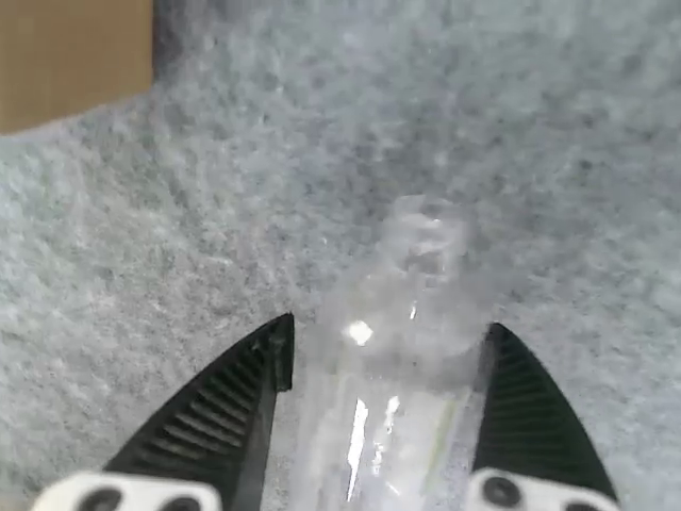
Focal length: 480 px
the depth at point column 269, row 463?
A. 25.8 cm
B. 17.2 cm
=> B
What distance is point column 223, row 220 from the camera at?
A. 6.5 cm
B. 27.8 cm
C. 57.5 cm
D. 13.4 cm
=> D
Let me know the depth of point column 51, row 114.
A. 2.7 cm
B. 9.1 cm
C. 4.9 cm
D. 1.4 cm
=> B
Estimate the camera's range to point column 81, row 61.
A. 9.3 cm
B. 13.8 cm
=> A
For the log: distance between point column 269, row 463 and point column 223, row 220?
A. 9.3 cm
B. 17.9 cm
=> A
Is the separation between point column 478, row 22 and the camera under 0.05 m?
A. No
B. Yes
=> A
